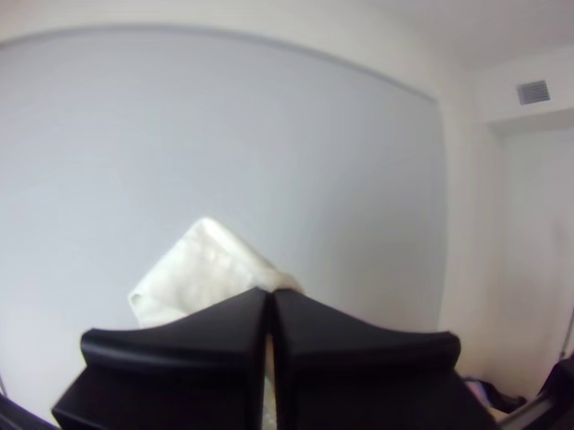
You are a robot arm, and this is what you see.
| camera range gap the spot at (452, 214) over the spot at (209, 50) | 37.8 centimeters. |
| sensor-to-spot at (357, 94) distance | 89.0 centimeters. |
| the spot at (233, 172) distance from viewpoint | 73.5 centimeters. |
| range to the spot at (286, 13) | 78.9 centimeters. |
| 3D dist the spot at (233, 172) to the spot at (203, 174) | 8.3 centimeters. |
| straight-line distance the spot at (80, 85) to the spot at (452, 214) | 147.4 centimeters. |
